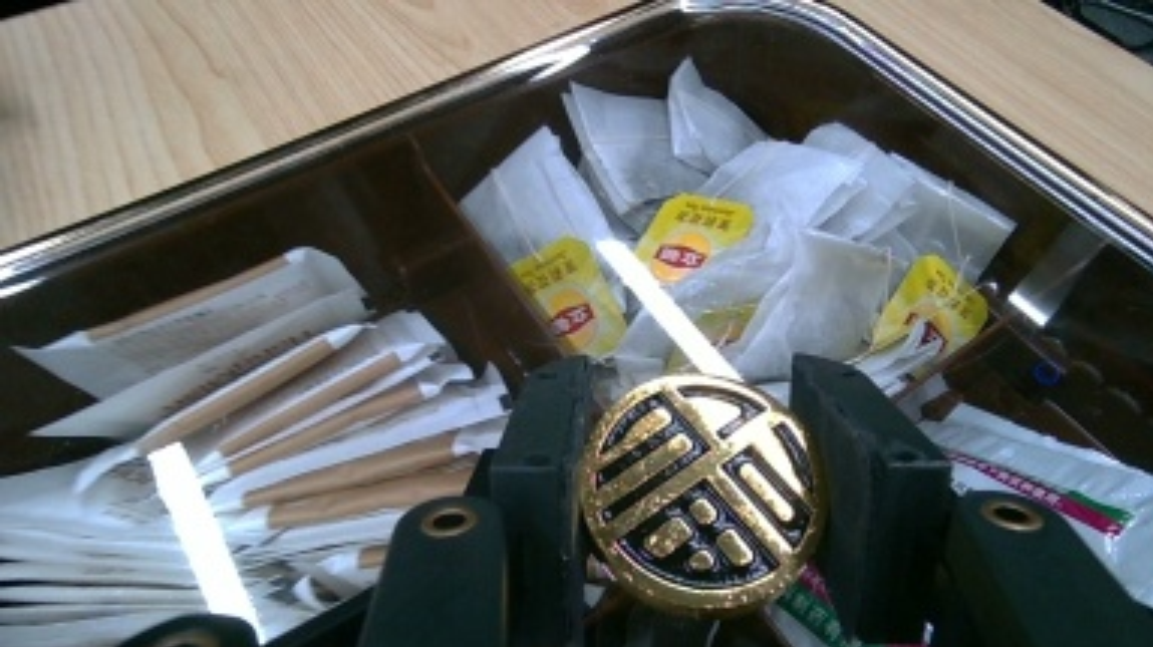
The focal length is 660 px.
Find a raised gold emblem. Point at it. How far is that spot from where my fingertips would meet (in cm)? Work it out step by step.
Where the fingertips would meet: pixel (688, 399), depth ~ 11.2 cm
Raised gold emblem: pixel (699, 492), depth ~ 8.2 cm
Forward = object depth - fingertip depth = 8.2 - 11.2 = -3.0 cm
Right of the fingertips ~ -0.1 cm
Down from the fingertips ~ 1.0 cm
Distance = sqrt(forward**2 + right**2 + down**2) = sqrt((-3.0)**2 + (-0.1)**2 + 1.0**2) = 3.2 cm
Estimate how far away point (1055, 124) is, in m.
0.267
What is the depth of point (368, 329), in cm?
15.8
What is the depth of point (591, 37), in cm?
18.6
